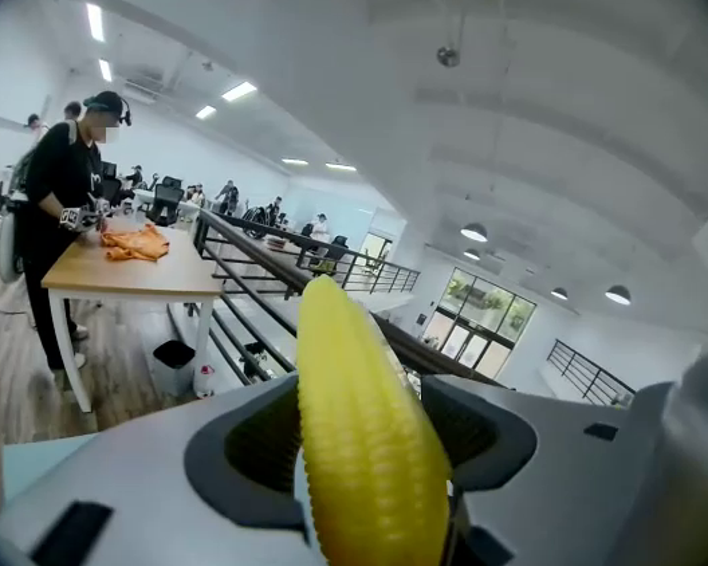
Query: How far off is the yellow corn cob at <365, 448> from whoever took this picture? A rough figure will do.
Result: 8cm.
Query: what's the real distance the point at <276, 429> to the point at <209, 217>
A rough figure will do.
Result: 166cm.
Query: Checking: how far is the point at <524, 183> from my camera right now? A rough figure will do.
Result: 260cm.
